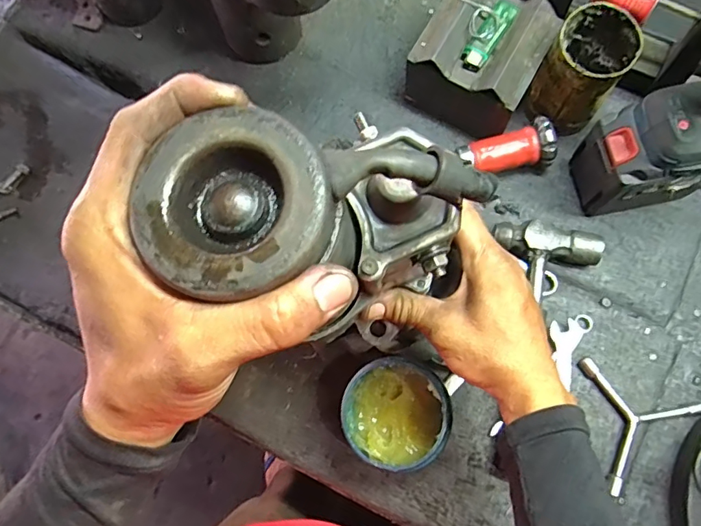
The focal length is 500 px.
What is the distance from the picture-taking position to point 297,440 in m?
0.492

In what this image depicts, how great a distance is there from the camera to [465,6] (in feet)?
1.628

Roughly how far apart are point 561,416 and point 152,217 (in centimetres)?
24.2

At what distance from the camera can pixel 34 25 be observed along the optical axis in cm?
64.2

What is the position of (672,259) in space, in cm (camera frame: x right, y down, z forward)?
(33.8, -0.4, 50.8)

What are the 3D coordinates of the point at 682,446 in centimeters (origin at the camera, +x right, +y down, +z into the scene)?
(31.6, 17.5, 45.3)

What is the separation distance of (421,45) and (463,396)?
354mm

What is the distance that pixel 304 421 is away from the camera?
0.496m

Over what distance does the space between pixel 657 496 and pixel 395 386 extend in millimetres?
266

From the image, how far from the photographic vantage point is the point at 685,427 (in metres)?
0.460

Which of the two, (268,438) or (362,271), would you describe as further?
(268,438)

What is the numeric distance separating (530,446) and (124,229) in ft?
0.799

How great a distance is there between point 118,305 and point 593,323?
1.494 ft

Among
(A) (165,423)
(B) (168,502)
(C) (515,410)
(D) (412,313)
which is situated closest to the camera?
(A) (165,423)

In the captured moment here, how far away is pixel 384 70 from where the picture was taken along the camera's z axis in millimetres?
592

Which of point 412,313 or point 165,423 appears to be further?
point 412,313

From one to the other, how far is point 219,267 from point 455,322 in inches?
7.01

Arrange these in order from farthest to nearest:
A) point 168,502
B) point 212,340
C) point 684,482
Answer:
point 168,502 > point 684,482 > point 212,340

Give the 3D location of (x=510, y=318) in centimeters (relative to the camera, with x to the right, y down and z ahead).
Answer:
(10.0, 3.5, 30.5)

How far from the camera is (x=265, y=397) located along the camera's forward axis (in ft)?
1.660

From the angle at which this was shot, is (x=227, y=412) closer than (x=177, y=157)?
No

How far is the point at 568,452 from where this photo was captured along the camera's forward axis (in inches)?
10.76

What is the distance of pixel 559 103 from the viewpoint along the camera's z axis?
500 mm
